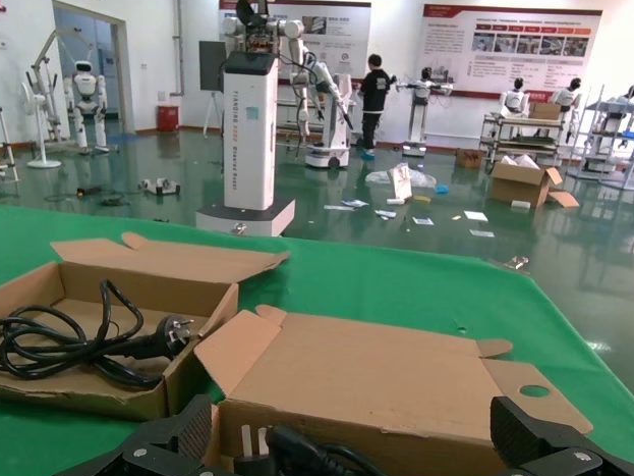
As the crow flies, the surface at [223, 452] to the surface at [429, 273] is 0.48 m.
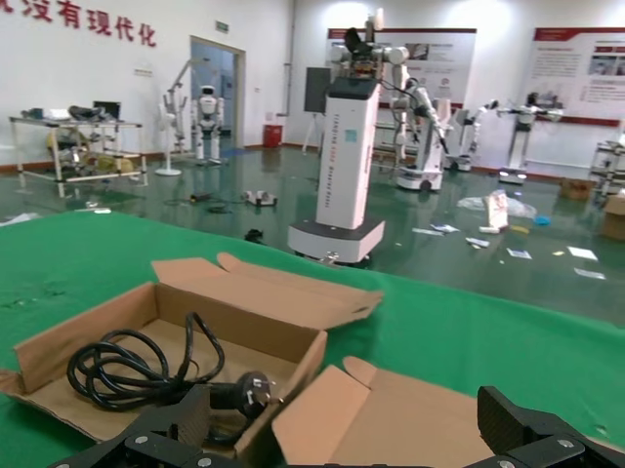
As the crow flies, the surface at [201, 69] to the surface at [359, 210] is 4.83 m.
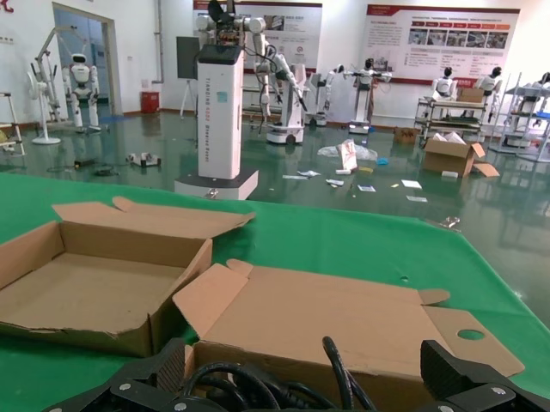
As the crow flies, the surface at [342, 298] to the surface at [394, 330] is 0.09 m.
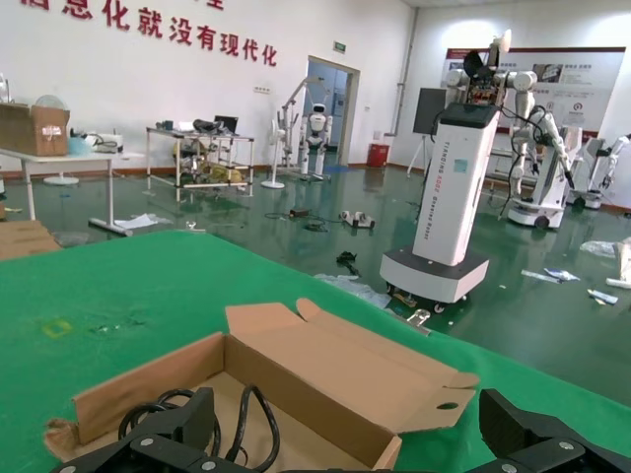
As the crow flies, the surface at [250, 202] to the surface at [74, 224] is 1.93 m.
